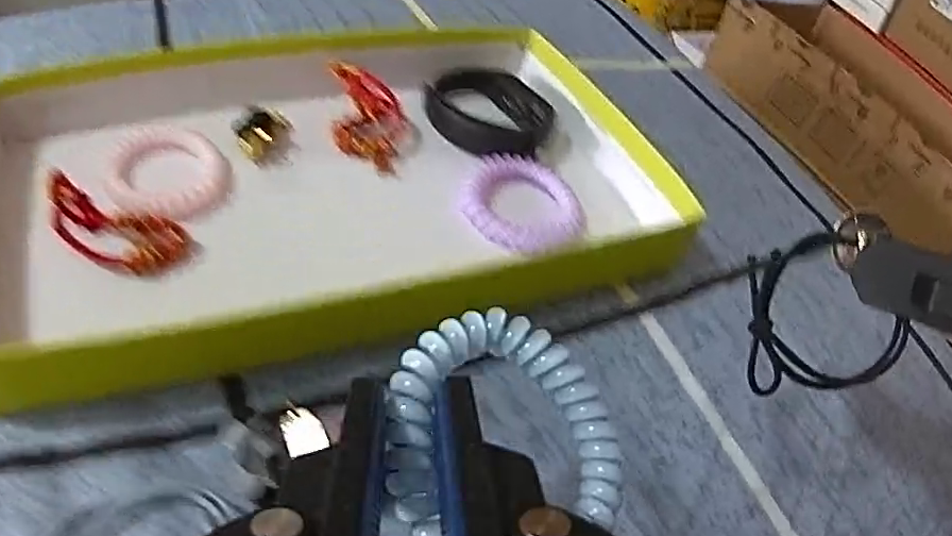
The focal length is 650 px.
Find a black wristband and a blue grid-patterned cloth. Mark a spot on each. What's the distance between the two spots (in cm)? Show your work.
Black wristband: pixel (530, 114), depth ≈ 31.1 cm
Blue grid-patterned cloth: pixel (890, 464), depth ≈ 20.3 cm
Offset across the image ≈ 20.8 cm
Depth offset = 31.1 - 20.3 = 10.8 cm
Distance = √(offset across the image² + depth offset²) = √(20.8² + 10.8²) = 23.4 cm
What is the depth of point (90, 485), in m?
0.164
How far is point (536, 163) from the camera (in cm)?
29.2
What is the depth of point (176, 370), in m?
0.188
